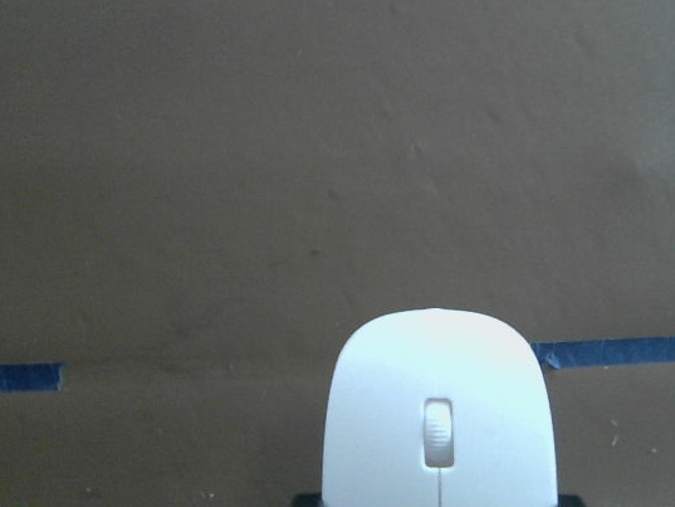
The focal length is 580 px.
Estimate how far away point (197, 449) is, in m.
0.214
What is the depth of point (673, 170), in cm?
22.7
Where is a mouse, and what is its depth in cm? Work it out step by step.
Location: (438, 419)
Edges: (327, 407), (549, 407)
Apparent size = 549 - 327 = 222 px
Real size ≈ 5.3 cm
Distance = focal length · real size / apparent size = 580 · 5.3 / 222 = 13.8 cm
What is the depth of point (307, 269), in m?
0.218
